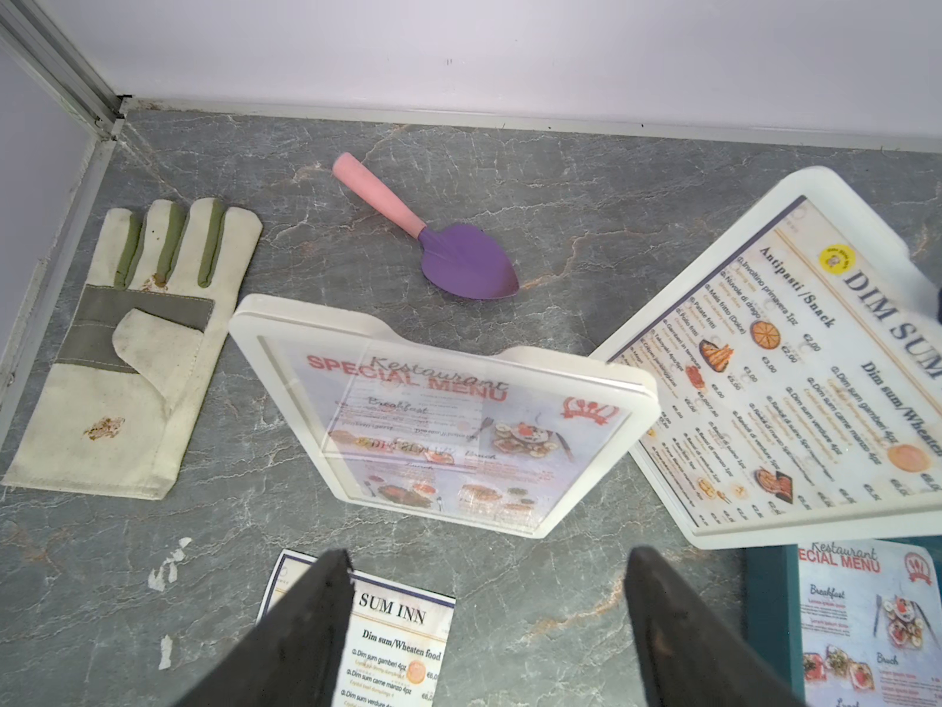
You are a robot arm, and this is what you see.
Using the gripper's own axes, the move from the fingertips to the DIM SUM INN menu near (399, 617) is 6.1cm left, 21.8cm down and 12.0cm forward.
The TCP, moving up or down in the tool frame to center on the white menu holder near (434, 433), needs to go 3.6cm down.
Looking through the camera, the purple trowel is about 39.0cm away.
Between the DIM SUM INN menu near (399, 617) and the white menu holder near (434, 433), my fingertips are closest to the white menu holder.
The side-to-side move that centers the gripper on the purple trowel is 1.4cm left.
